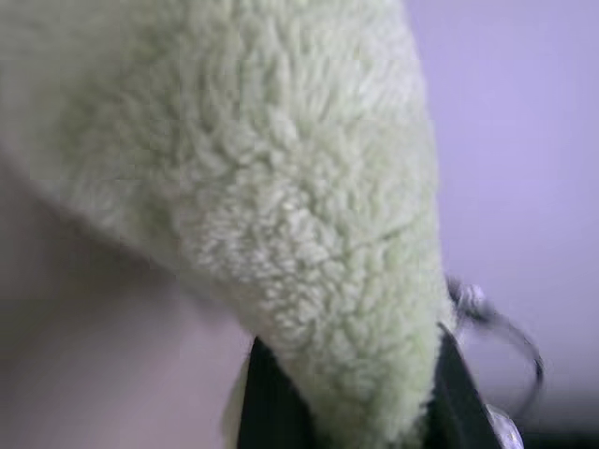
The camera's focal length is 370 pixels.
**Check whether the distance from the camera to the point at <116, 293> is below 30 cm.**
yes

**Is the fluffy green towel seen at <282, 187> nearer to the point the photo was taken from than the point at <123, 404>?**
yes

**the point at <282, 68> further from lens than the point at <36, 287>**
no

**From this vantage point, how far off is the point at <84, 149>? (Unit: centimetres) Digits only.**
6.3

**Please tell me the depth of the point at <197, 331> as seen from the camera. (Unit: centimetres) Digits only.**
12.4

